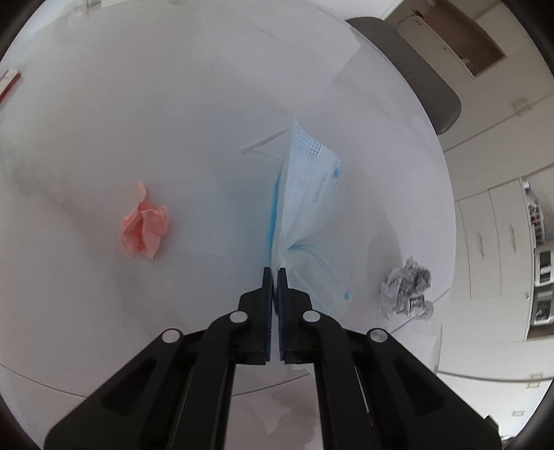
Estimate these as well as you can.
Given the spot at pixel (x=231, y=249) and the spot at pixel (x=286, y=134), return the one closer to the camera.
A) the spot at pixel (x=231, y=249) B) the spot at pixel (x=286, y=134)
Answer: A) the spot at pixel (x=231, y=249)
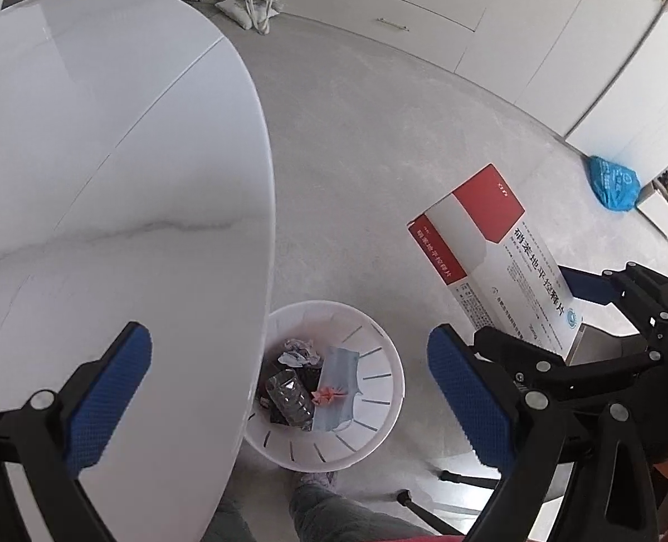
Given the spot at pixel (x=303, y=4) and the spot at pixel (x=511, y=24), return the one closer to the camera.
A) the spot at pixel (x=511, y=24) B) the spot at pixel (x=303, y=4)
Answer: A) the spot at pixel (x=511, y=24)
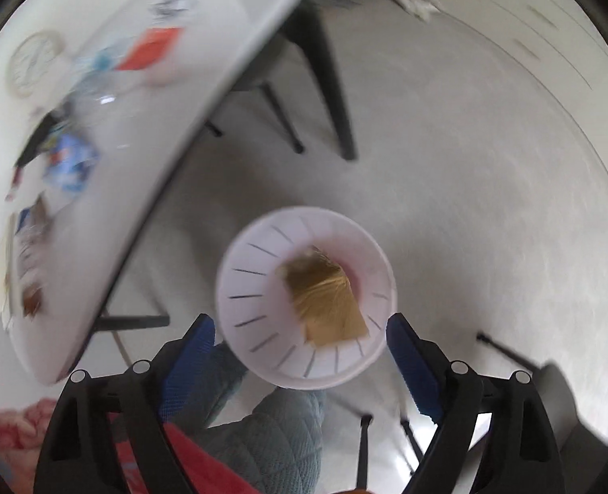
Given the spot at pixel (x=457, y=222) and the spot at pixel (x=154, y=338), return the one closer to the camera.
A) the spot at pixel (x=457, y=222) B) the spot at pixel (x=154, y=338)
Answer: A) the spot at pixel (x=457, y=222)
